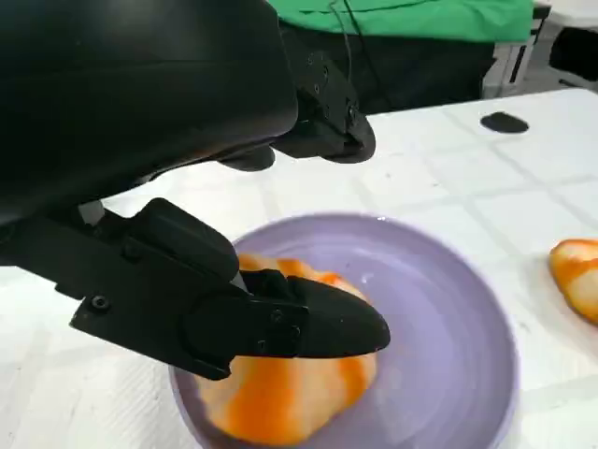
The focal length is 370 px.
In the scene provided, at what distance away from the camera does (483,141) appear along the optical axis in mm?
456

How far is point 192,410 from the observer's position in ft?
0.594

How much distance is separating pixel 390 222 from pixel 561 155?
0.279 m

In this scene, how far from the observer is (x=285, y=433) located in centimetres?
16.3

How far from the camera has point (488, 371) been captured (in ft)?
0.683

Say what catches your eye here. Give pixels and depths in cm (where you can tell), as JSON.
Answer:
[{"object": "plate", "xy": [448, 310], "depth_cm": 24.9}, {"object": "bread", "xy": [281, 407]}]

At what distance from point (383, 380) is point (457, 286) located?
85 mm

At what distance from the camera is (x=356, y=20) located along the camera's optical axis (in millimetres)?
611

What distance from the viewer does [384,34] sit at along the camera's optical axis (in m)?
0.623

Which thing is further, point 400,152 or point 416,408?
point 400,152

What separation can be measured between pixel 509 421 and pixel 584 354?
3.70 inches

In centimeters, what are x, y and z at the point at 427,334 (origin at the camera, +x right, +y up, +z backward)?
(8.1, -7.2, -24.1)

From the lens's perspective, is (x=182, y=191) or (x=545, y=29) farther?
(x=545, y=29)

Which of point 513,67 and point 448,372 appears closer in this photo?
point 448,372

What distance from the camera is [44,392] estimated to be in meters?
0.221

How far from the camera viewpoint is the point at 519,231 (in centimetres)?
32.2

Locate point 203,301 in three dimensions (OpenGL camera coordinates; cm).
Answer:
(-2.6, -1.9, -9.4)

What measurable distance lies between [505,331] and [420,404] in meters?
0.067
